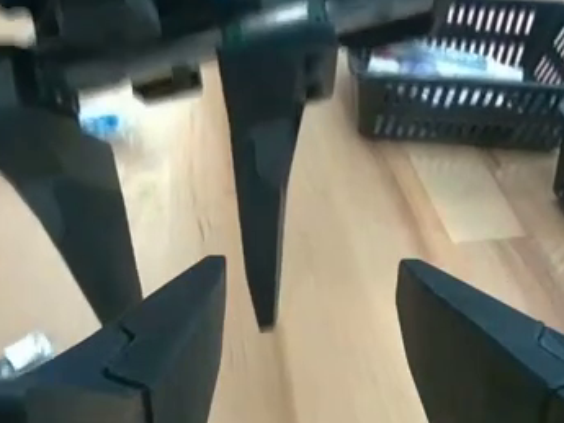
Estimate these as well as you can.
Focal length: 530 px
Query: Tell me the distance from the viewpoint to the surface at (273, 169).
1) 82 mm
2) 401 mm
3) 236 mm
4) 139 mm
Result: 4
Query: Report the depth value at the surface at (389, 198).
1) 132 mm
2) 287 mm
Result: 2
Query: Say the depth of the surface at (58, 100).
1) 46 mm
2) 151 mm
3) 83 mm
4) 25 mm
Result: 2
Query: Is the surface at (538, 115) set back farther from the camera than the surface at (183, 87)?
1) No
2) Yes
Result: 2
